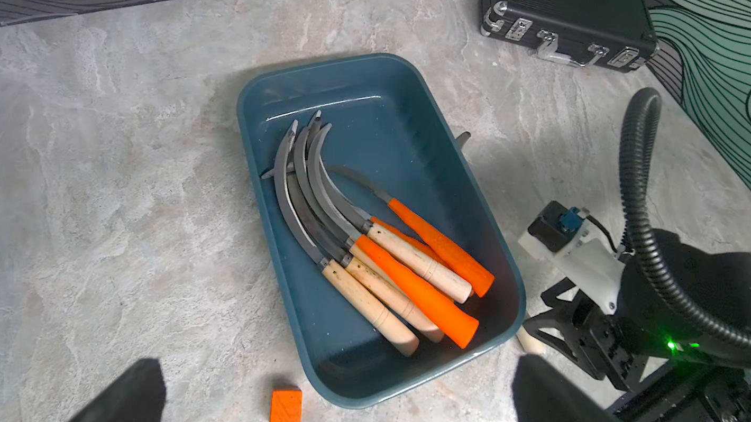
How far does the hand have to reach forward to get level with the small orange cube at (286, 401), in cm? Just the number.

14.5

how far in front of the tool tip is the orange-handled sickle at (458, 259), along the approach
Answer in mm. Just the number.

264

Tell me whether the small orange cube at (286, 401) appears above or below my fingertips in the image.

Below.

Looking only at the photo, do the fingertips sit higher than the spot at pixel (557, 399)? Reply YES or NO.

YES.

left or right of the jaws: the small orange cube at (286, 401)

left

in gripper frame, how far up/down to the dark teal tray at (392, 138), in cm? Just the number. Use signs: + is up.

-11.1

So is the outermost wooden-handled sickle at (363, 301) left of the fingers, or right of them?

right

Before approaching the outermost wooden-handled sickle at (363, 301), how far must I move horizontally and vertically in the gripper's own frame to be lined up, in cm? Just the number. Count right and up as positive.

2.8, -22.6

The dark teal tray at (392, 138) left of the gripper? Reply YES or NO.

NO.

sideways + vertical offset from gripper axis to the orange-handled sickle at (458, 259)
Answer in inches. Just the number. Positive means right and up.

5.6, -7.7

